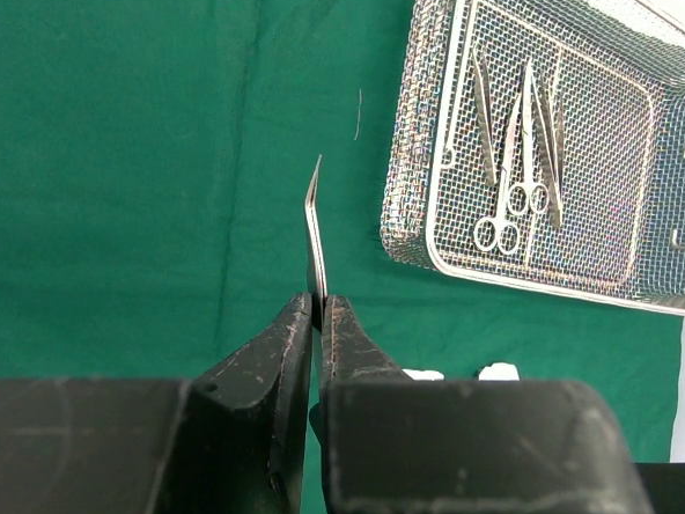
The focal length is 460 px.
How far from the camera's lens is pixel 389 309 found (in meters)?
0.350

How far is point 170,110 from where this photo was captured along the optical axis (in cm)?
27.0

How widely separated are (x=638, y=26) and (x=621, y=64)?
0.058m

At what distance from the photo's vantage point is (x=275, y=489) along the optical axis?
0.070m

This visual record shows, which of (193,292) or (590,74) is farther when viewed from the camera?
(590,74)

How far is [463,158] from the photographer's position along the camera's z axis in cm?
36.8

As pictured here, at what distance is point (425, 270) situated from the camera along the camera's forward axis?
1.191 feet

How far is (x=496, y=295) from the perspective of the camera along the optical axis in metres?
0.401

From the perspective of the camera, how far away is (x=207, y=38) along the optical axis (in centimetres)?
27.6

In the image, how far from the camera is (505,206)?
391mm

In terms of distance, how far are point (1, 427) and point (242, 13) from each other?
1.002 feet

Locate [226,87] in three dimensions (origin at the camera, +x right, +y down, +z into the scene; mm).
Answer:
(-73, -107, 284)

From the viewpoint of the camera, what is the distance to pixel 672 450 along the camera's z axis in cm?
56.2

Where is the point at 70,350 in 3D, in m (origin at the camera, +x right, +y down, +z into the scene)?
(-0.155, 0.053, 0.254)

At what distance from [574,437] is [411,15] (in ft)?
1.207

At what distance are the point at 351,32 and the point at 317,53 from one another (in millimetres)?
32

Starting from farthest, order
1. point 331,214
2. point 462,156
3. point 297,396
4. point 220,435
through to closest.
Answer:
point 462,156 → point 331,214 → point 297,396 → point 220,435

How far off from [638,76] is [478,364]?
344 mm

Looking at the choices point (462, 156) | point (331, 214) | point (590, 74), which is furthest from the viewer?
point (590, 74)

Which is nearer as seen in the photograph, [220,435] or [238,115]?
[220,435]

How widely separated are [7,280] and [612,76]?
1.752 feet

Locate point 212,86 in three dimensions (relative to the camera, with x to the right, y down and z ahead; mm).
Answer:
(-81, -106, 280)

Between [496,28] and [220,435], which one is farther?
[496,28]
